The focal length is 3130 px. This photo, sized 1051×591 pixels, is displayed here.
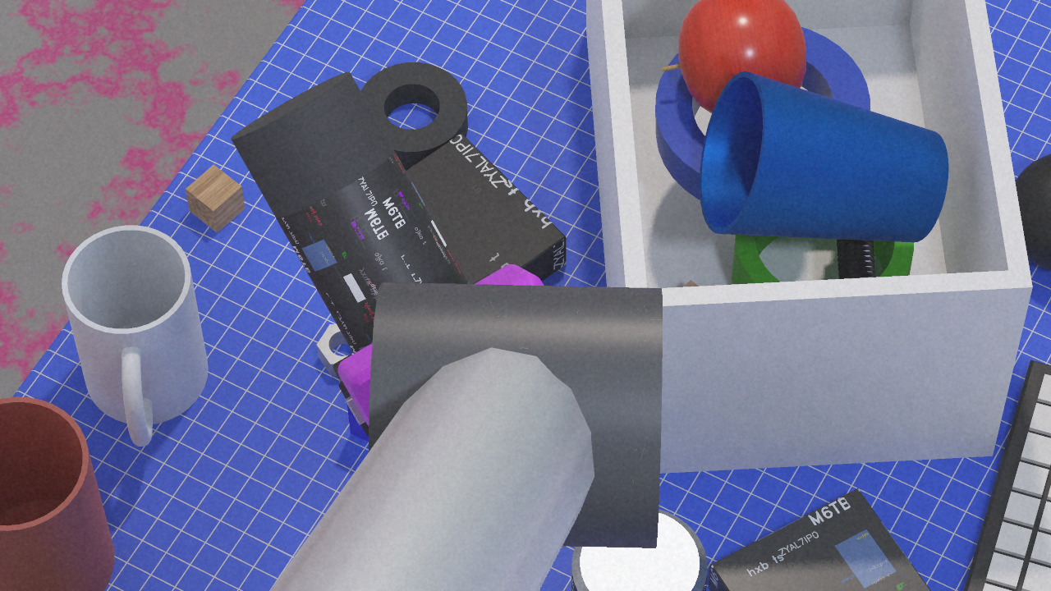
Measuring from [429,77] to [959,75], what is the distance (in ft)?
1.04

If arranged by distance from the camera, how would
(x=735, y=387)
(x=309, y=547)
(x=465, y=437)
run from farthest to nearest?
(x=735, y=387), (x=465, y=437), (x=309, y=547)

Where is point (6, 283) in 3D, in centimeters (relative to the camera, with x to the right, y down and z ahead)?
(-41.7, -1.0, 251.6)

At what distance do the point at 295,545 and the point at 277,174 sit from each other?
35.8cm

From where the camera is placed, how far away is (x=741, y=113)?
5.370 feet

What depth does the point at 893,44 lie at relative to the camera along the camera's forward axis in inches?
72.03

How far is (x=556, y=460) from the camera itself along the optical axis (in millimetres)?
1040

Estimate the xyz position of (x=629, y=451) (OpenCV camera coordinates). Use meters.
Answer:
(0.036, 0.054, 1.081)

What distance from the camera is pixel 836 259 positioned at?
1750 mm

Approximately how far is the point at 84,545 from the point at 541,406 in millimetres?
594

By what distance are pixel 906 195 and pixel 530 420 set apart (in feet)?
1.96

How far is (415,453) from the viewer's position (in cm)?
99.7

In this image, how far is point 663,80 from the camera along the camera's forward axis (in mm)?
1700

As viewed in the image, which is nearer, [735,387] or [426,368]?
[426,368]

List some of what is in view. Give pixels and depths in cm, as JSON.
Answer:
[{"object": "mug", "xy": [130, 296], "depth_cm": 171.0}, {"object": "block", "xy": [215, 199], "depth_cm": 175.3}]

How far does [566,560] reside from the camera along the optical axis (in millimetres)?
1655

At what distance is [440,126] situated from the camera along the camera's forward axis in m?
1.78

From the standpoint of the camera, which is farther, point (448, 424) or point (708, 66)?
point (708, 66)
